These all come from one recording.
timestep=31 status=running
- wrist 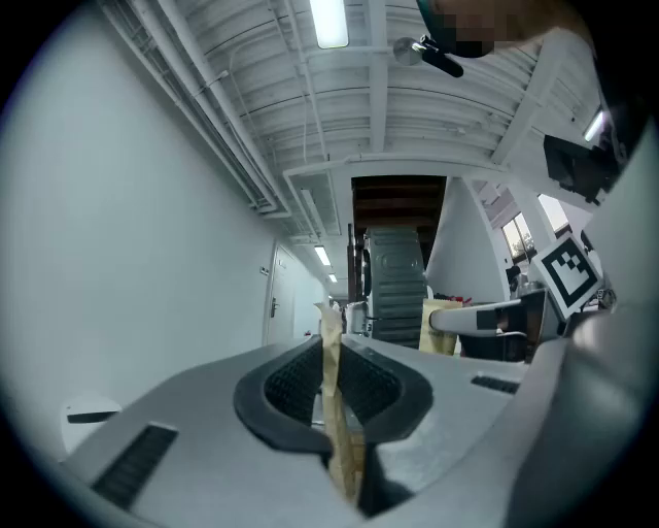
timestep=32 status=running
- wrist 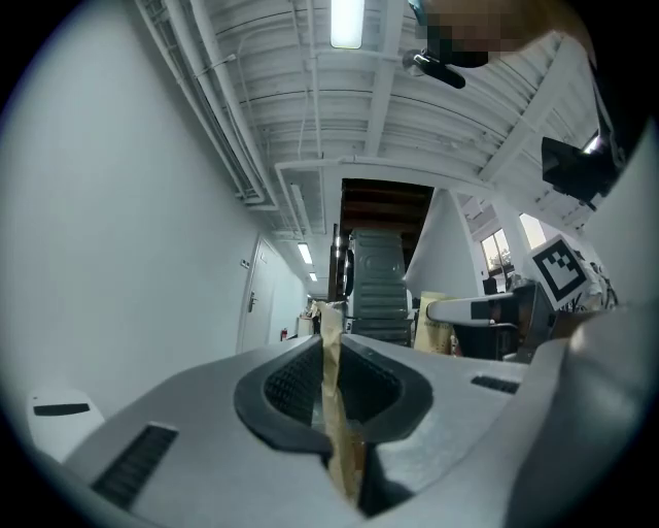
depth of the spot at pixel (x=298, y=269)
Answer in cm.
About 432 cm.
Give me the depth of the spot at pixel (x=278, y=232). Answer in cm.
About 285 cm.
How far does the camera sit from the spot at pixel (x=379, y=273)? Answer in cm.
About 130 cm.
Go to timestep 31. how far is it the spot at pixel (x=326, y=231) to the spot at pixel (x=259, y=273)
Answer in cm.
About 154 cm.
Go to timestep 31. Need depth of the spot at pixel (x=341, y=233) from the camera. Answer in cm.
About 283 cm.
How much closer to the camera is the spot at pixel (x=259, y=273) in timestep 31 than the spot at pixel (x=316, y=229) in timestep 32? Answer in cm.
96 cm.
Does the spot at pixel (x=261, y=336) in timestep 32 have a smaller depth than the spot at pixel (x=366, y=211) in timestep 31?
No.
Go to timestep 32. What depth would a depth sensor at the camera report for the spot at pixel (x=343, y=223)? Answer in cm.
About 221 cm.
